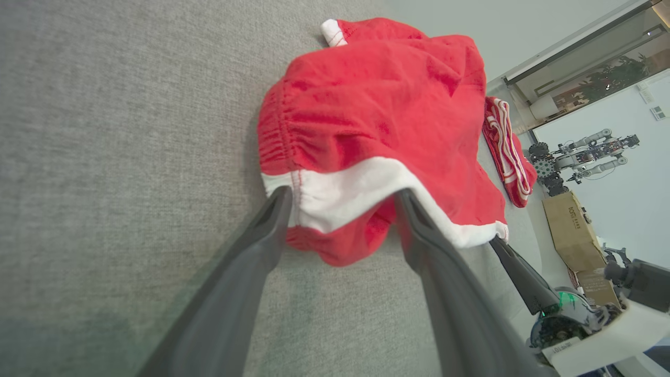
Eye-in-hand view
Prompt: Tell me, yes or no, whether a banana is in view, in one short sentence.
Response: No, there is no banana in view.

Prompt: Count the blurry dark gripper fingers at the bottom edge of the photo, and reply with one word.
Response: Two

Prompt: Tell me if point (x=115, y=198) is beyond 4 cm from the camera.
Response: yep

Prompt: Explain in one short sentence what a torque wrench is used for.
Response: A torque wrench is used to tighten bolts or nuts to a specific torque.

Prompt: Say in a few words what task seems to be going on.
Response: Folding or handling clothing

